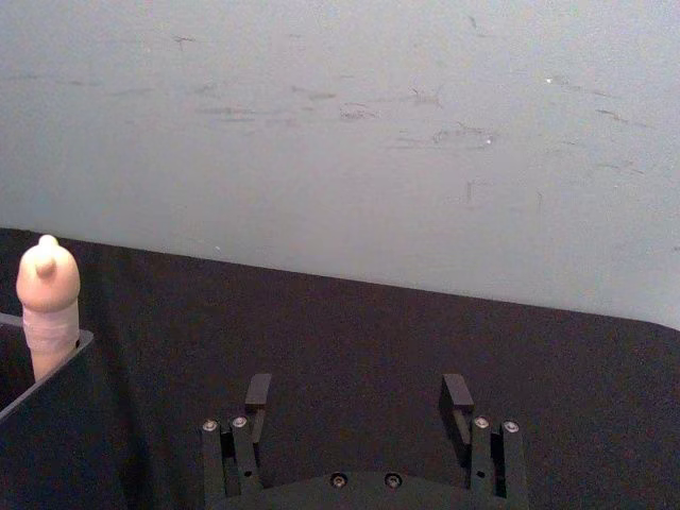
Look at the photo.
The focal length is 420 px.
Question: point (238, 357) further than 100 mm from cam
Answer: yes

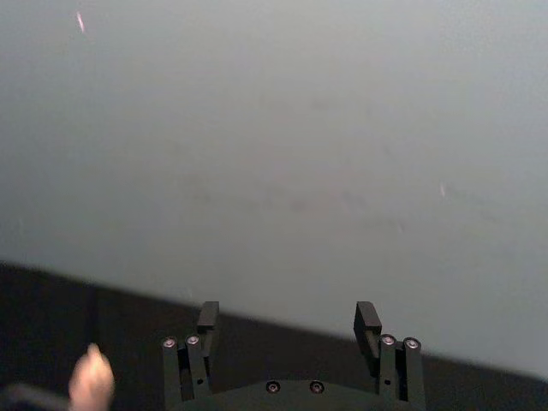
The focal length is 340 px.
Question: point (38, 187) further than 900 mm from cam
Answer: no

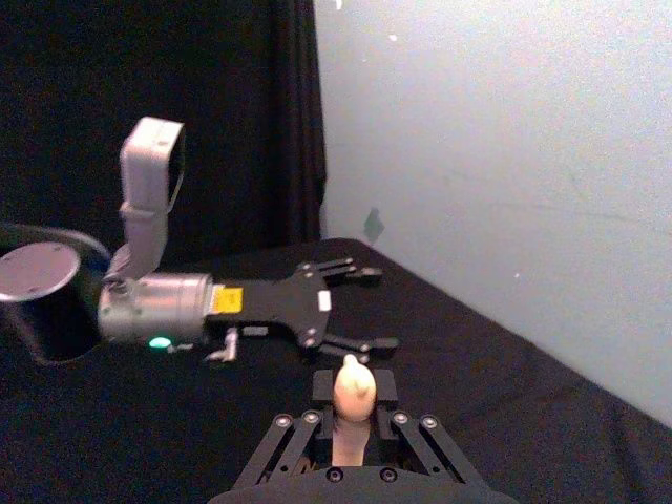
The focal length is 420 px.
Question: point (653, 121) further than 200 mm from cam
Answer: yes

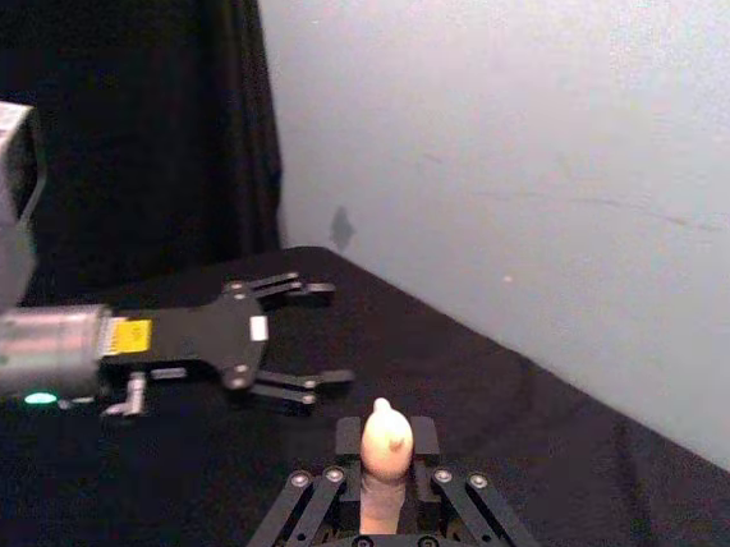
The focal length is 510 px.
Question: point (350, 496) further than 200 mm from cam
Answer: no

